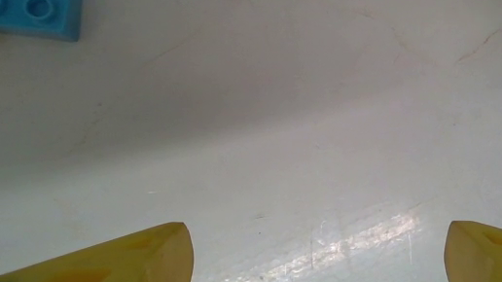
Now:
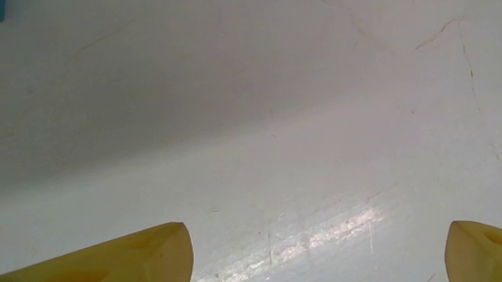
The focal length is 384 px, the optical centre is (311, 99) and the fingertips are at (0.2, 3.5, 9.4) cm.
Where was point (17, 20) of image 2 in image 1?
[89, 40]
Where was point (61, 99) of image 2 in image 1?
[126, 110]
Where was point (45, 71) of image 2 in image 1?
[112, 85]
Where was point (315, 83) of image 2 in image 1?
[357, 94]
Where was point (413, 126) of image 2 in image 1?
[455, 138]
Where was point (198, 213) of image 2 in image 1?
[245, 218]
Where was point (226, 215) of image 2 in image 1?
[270, 221]
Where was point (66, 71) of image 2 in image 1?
[131, 85]
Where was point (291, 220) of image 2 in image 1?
[332, 227]
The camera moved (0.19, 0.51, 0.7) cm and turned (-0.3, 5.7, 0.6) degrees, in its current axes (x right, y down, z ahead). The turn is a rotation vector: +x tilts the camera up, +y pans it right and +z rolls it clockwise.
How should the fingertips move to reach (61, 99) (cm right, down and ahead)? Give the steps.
Match in image 1: (126, 110)
Lens distortion: small, but the shift is too small to rely on once the turn is undone
Depth by eye ≈ 15.2 cm
Right of the camera = (x − centre x) × depth / focal length = (61 − 311) × 15.2 / 384 = -9.9 cm
Down from the camera = (y − centre y) × depth / focal length = (99 − 99) × 15.2 / 384 = 0.0 cm
Offset = (right, down, depth) − fingertips = (-9.9, 0.0, 15.2) − (0.2, 3.5, 9.4) = (-10.1, -3.5, 5.8) cm
Is that point where the fingertips would close? no
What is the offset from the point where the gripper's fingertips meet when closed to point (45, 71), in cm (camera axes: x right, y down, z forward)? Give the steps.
Match in image 1: (112, 85)
Lens distortion: too large to triangulate
Depth by eye ≈ 15.0 cm
Right of the camera ≈ -10.6 cm
Down from the camera ≈ -1.1 cm
Offset = (right, down, depth) − fingertips = (-10.6, -1.1, 15.0) − (0.2, 3.5, 9.4) = (-10.8, -4.6, 5.6) cm
Is that point where the fingertips would close? no
